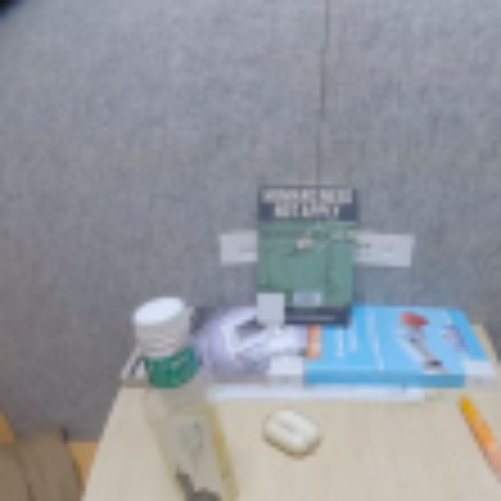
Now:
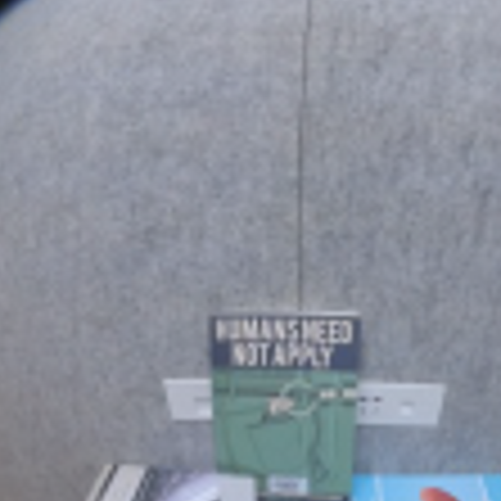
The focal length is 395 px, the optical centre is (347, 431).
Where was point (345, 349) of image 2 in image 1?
[348, 207]
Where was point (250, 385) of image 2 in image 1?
[285, 230]
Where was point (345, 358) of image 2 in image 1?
[348, 212]
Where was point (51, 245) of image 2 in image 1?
[139, 147]
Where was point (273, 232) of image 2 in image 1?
[303, 139]
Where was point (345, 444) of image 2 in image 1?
[347, 270]
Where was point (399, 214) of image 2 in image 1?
[381, 130]
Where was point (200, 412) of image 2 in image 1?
[244, 258]
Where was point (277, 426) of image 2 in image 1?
[302, 256]
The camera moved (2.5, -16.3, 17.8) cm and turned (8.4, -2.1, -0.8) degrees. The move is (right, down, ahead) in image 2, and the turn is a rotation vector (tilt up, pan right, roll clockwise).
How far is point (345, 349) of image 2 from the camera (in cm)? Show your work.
In image 1: (348, 207)
Lens distortion: too large to triangulate
Depth: about 34.3 cm
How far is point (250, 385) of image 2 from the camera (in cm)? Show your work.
In image 1: (285, 230)
Lens distortion: too large to triangulate
Depth: about 35.2 cm
